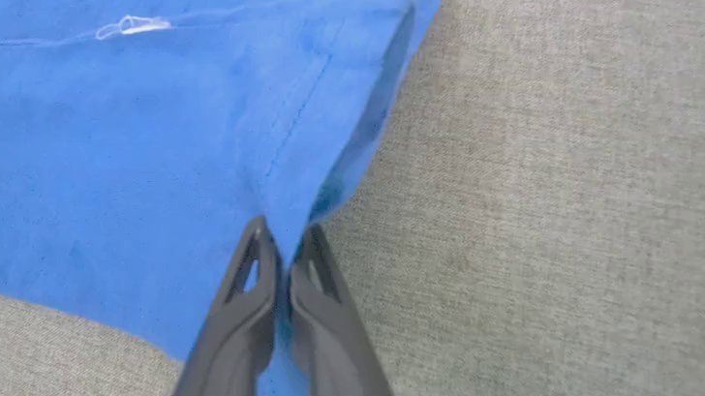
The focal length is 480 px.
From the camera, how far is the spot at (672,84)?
6.9 inches

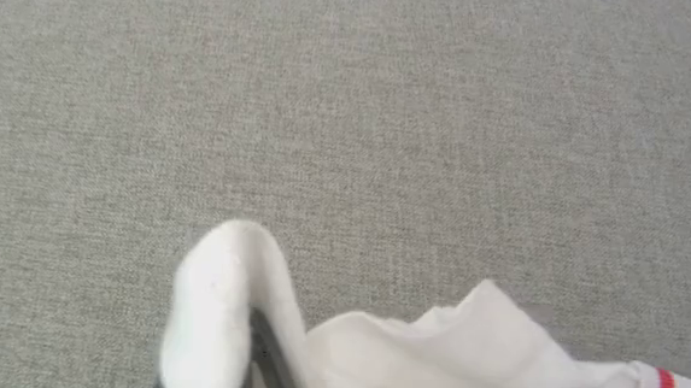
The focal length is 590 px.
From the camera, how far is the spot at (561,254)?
7.7 inches

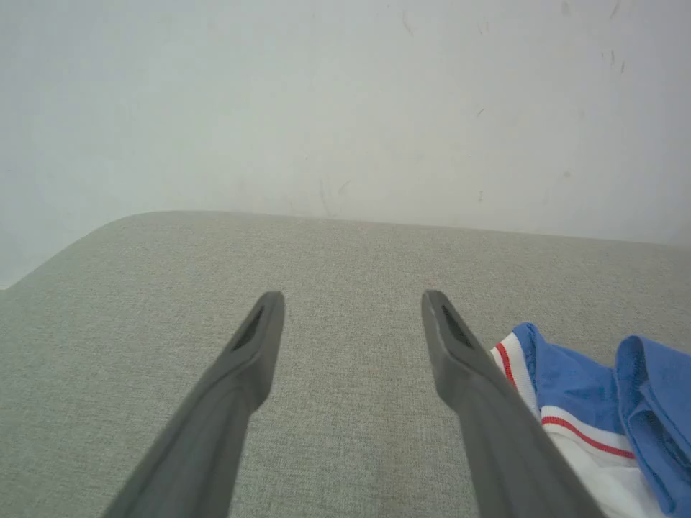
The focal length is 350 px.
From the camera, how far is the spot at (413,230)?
16.9 inches

